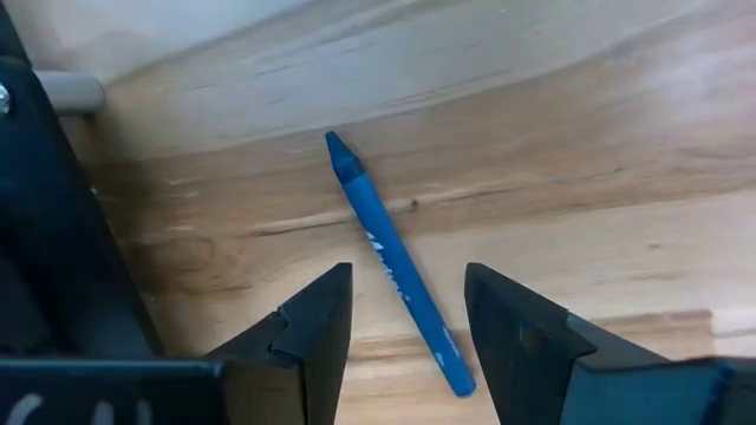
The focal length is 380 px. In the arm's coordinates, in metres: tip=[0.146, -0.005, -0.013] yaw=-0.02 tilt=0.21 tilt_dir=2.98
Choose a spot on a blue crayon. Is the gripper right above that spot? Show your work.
Blue crayon: pixel (396, 260)
Spot straight below the gripper: (417, 278)
Offset right in the image ≈ -0.006 m
Offset up in the image ≈ 0.006 m
Image right, in the arm's axes = (cos(yaw), sin(yaw)) = (cos(-0.02), sin(-0.02)) = (1.000, -0.020)
Image up, in the arm's axes = (-sin(yaw), cos(yaw)) = (0.020, 1.000)
Move = offset right × image right + offset up × image up = -0.006 × (1.000, -0.020) + 0.006 × (0.020, 1.000) = (-0.006, 0.006) m
Goal = tip + move = (0.146, -0.005) + (-0.006, 0.006) = (0.140, 0.001) m
Length of the move = √((-0.006)² + 0.006²) = 0.008 m
Lined up (within 0.02 m)? 0.008 < 0.02, so yes
